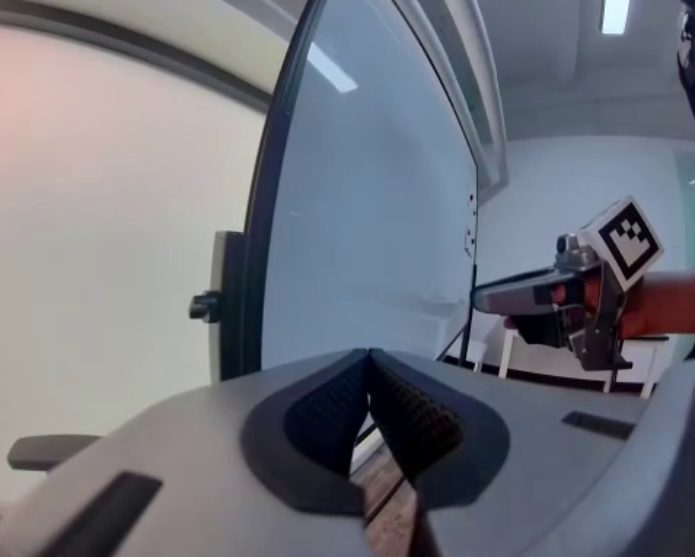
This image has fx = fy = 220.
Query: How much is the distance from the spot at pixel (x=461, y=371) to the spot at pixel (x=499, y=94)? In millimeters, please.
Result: About 1395mm.
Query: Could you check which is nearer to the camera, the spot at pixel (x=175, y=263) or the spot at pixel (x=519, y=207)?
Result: The spot at pixel (x=175, y=263).
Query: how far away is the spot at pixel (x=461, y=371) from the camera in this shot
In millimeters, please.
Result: About 85mm.
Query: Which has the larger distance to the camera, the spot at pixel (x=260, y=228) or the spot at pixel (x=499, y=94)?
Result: The spot at pixel (x=499, y=94).
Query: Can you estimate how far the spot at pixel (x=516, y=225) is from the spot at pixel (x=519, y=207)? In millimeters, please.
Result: About 185mm.
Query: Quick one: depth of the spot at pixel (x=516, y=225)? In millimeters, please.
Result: About 1789mm.
